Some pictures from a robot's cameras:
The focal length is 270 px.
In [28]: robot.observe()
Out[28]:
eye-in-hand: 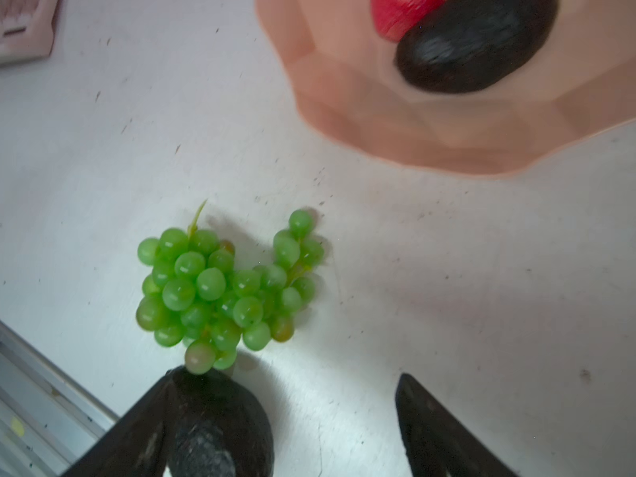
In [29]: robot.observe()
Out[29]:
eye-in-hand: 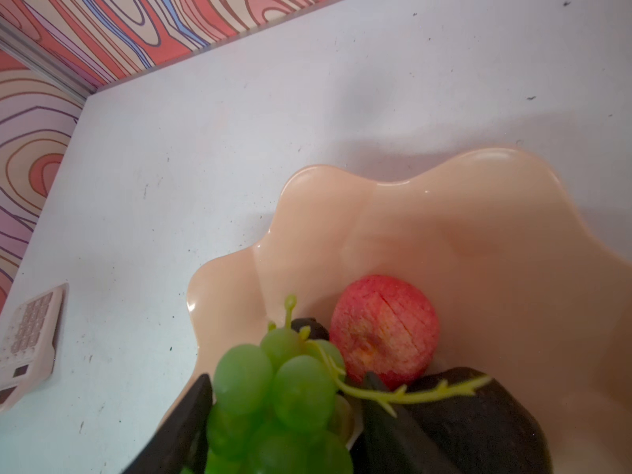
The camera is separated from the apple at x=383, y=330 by 13 cm.
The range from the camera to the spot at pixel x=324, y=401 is 8 cm.
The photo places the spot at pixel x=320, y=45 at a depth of 28 cm.
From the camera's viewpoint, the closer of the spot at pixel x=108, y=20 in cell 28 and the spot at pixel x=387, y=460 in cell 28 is the spot at pixel x=387, y=460 in cell 28.
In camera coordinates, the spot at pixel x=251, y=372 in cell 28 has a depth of 20 cm.
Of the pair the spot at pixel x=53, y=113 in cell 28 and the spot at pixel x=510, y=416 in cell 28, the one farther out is the spot at pixel x=53, y=113 in cell 28.
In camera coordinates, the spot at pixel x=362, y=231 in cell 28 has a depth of 21 cm.
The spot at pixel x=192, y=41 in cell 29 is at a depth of 40 cm.
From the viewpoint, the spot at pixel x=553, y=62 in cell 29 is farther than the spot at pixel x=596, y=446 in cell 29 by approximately 7 cm.
